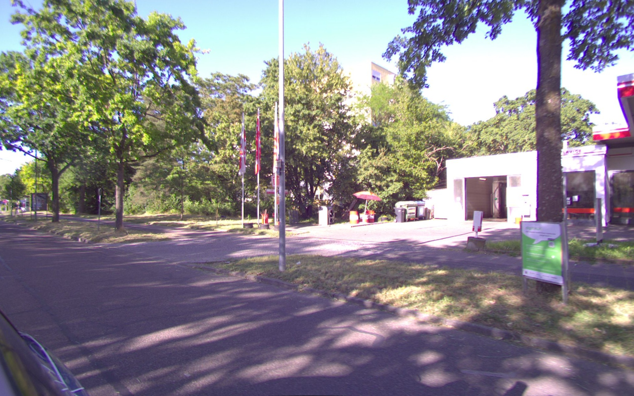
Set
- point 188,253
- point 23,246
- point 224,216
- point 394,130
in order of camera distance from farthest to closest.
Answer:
point 224,216 → point 394,130 → point 23,246 → point 188,253

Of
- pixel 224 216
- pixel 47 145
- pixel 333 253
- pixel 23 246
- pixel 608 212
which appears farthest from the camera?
pixel 224 216

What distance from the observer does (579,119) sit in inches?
1375

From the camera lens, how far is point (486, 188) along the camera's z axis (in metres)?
28.7

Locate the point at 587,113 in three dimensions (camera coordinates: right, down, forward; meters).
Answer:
(30.72, -9.05, 36.79)

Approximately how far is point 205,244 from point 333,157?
40.7 feet

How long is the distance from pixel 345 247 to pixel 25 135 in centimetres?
2829

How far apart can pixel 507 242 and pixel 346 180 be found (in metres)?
14.3

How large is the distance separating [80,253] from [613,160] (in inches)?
1085

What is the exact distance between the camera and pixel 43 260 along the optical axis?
10.4 m

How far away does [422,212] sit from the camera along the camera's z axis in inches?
975

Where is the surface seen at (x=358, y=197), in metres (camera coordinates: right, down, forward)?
(3.25, 0.07, 22.87)

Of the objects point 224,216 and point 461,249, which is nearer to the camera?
point 461,249

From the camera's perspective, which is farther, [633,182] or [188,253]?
[633,182]

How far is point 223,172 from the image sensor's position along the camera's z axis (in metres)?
39.9

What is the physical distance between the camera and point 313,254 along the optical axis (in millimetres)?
11111

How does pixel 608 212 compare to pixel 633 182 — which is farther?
pixel 633 182

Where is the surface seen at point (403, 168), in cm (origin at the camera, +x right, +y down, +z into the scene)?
(743, -223, 2673)

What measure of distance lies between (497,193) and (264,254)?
967 inches

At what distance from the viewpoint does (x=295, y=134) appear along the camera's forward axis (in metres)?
21.4

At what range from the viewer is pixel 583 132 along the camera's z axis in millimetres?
36742

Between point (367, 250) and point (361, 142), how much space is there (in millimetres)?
17809

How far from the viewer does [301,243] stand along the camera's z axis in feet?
45.0
